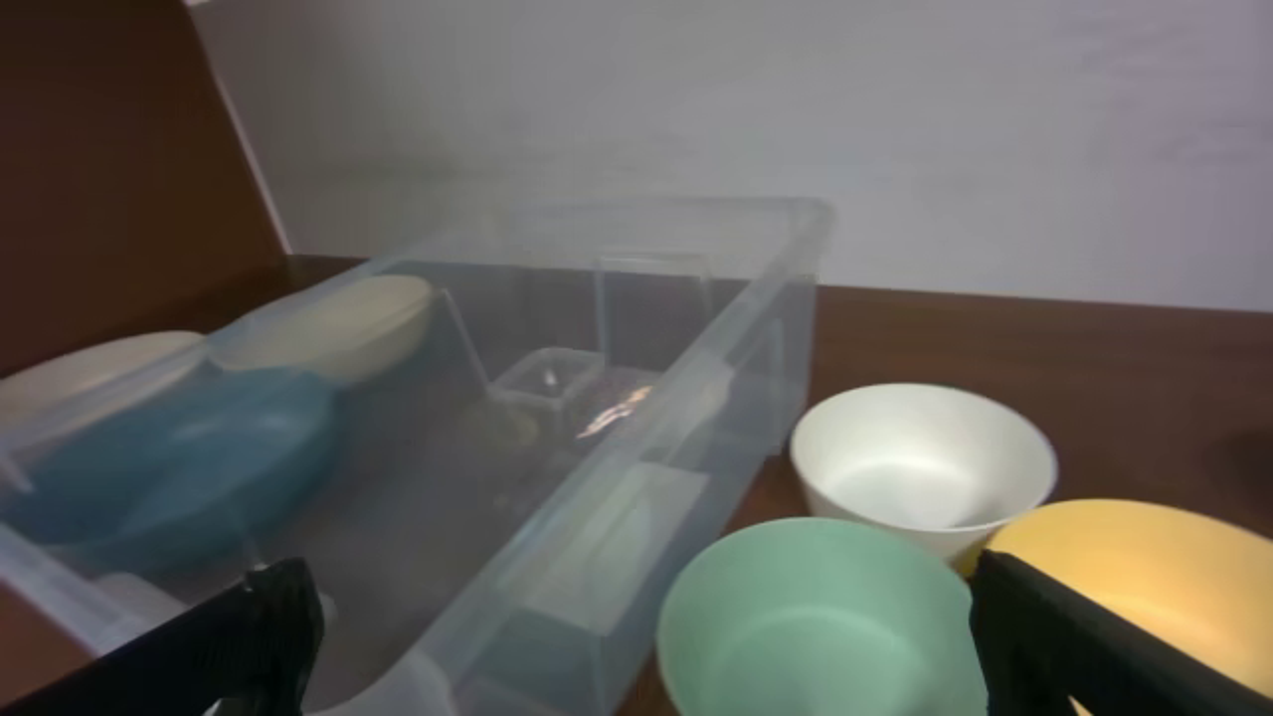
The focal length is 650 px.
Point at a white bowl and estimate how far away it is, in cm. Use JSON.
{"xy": [347, 337], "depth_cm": 42.2}
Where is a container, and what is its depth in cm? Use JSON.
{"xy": [528, 470], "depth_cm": 42.4}
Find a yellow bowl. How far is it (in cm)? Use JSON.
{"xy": [1156, 559], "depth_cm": 26.6}
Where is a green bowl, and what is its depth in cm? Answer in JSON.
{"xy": [816, 615], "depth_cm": 29.0}
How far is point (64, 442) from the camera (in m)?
0.39
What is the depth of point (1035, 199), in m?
0.51
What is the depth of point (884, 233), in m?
0.58
